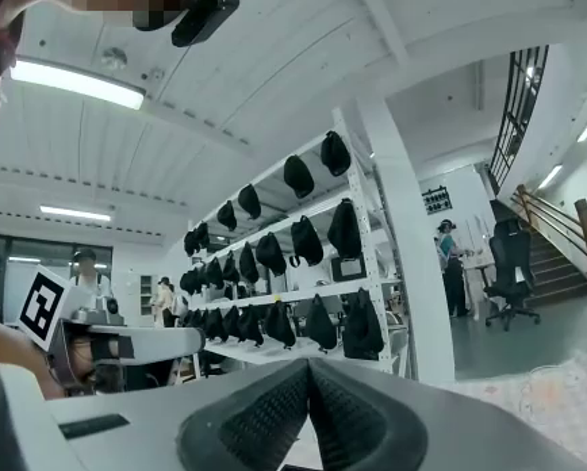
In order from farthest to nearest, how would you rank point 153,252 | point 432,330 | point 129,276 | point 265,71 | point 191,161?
point 153,252 → point 129,276 → point 191,161 → point 265,71 → point 432,330

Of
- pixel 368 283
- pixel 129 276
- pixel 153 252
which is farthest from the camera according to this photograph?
pixel 153 252

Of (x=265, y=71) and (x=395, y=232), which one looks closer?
(x=395, y=232)

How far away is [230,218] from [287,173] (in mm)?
663

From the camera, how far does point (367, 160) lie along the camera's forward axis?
139.2 centimetres

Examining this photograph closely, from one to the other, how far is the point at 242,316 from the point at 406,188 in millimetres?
1352

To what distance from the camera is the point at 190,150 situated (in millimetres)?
2514

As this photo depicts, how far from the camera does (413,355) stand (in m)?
0.992

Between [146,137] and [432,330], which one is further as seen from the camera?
[146,137]

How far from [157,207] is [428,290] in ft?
13.754

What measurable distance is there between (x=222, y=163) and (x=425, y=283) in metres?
2.855

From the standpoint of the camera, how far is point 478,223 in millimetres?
2445

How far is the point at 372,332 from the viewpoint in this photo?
0.701m

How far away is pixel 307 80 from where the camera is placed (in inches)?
69.19

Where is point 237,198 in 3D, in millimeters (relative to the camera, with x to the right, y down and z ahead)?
(-455, -305, 1641)

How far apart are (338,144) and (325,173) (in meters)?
0.544

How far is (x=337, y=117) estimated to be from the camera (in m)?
1.093

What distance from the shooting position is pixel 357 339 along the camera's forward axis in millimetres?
732

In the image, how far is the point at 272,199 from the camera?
179.4 centimetres

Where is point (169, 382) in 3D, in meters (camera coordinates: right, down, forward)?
(-0.140, 0.156, 0.173)

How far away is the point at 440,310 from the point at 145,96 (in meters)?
3.019

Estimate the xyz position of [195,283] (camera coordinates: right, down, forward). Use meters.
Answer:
(-0.975, 0.458, 1.892)

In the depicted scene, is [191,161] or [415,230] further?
[191,161]
